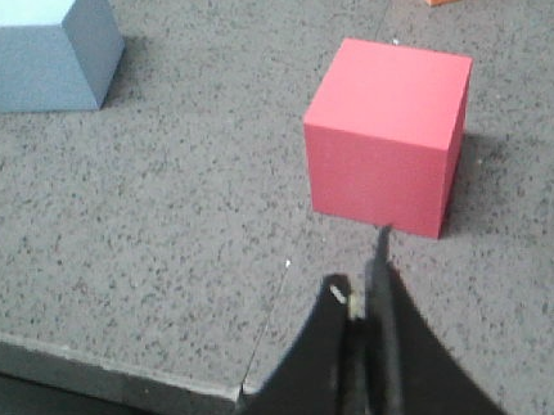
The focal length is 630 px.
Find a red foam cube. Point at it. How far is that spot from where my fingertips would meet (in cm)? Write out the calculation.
Where the fingertips would meet: at (367, 321), depth ≈ 11.7 cm
Red foam cube: at (384, 117), depth ≈ 26.2 cm
Forward = object depth - fingertip depth = 26.2 - 11.7 = 14.5 cm
Right of the fingertips ≈ 1.1 cm
Down from the fingertips ≈ -4.5 cm
Total distance = sqrt(forward^2 + right^2 + down^2) = sqrt(14.5^2 + 1.1^2 + (-4.5)^2) = 15.2 cm
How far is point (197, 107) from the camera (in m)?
0.36
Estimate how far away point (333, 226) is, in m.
0.30
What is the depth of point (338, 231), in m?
0.30
